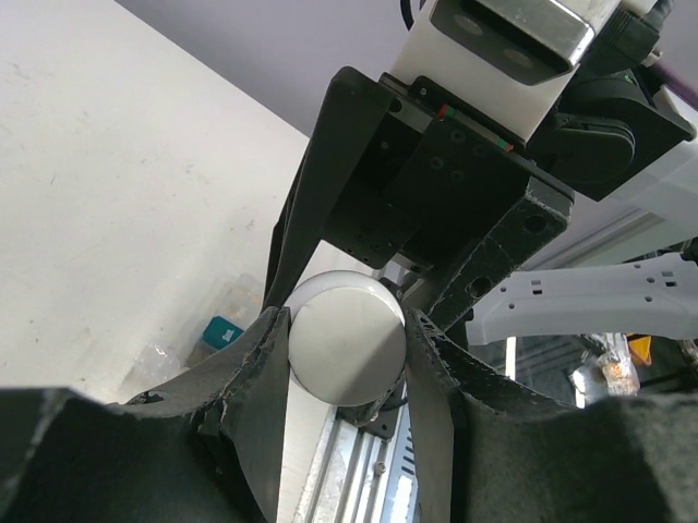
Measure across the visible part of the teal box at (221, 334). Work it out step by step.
True size ≈ 2.7 cm
Endpoints: (214, 347), (229, 322)
Size in pixels = √((229 − 214)² + (347 − 322)²) = 29 px
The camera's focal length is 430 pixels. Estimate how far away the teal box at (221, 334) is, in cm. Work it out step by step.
Depth = focal length × true size / size in pixels = 430 × 2.7 / 29 = 40.0 cm
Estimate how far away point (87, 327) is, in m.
0.36
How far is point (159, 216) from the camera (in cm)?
44.4
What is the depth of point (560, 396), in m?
0.67
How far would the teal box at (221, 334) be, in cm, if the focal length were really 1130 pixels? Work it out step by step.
Depth = focal length × true size / size in pixels = 1130 × 2.7 / 29 = 105.2 cm
